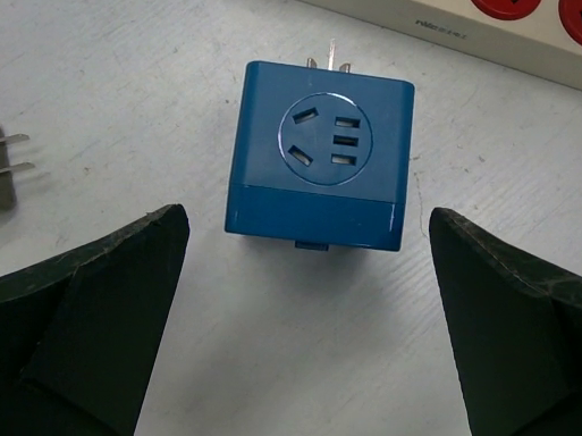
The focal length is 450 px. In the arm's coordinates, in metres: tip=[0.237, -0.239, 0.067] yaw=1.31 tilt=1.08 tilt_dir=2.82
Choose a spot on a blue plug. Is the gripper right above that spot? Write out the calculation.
Blue plug: pixel (320, 172)
Where the gripper would land: (306, 217)
Offset right in the image ≈ 0.003 m
Offset up in the image ≈ 0.014 m
Image right, in the arm's axes = (cos(yaw), sin(yaw)) = (cos(1.31), sin(1.31)) = (0.258, 0.966)
Image up, in the arm's axes = (-sin(yaw), cos(yaw)) = (-0.966, 0.258)
Move = offset right * image right + offset up * image up = 0.003 * (0.258, 0.966) + 0.014 * (-0.966, 0.258) = (-0.013, 0.007) m
Goal = tip + move = (0.237, -0.239) + (-0.013, 0.007) = (0.224, -0.232) m
Length of the move = sqrt((-0.013)^2 + 0.007^2) = 0.015 m
Lined up (within 0.02 m)? 0.015 < 0.02, so yes
